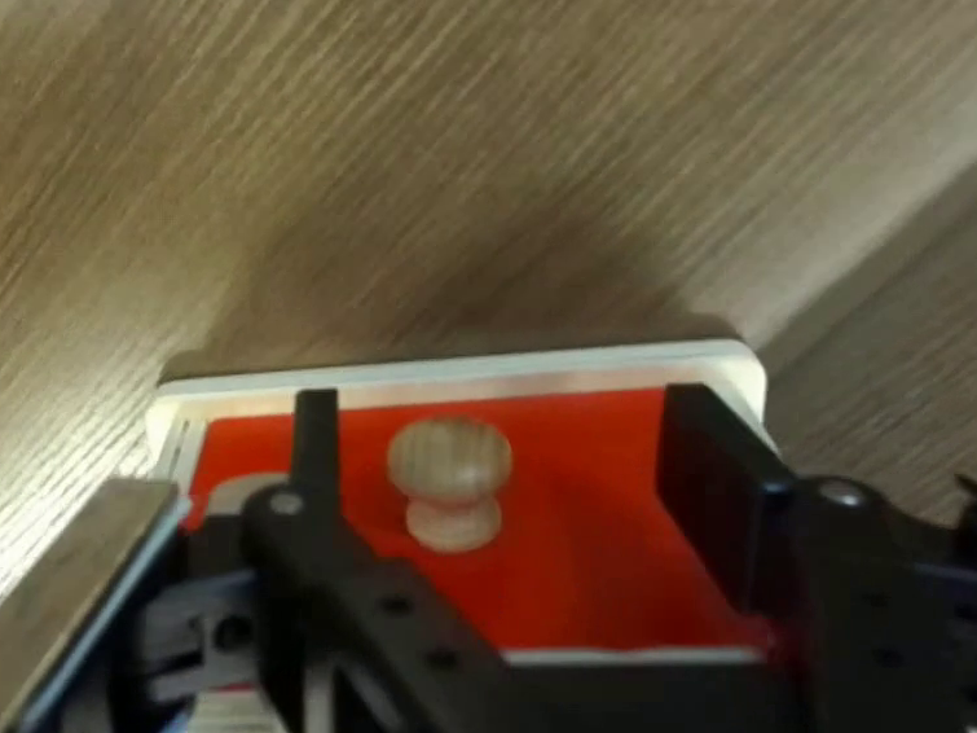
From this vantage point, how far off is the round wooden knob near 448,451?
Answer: 18.3 centimeters
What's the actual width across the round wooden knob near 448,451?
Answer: 2.4 centimeters
